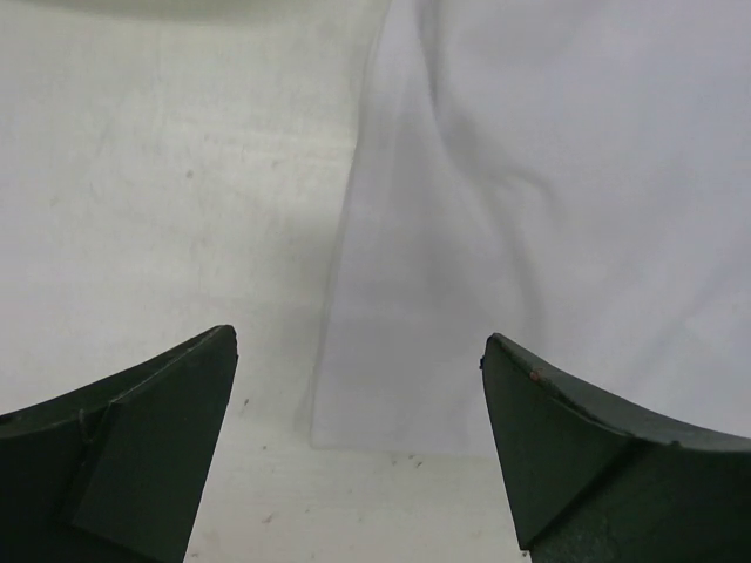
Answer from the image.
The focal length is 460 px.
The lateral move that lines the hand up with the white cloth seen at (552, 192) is 108 millimeters right.
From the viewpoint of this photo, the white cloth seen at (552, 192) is 269 millimeters away.
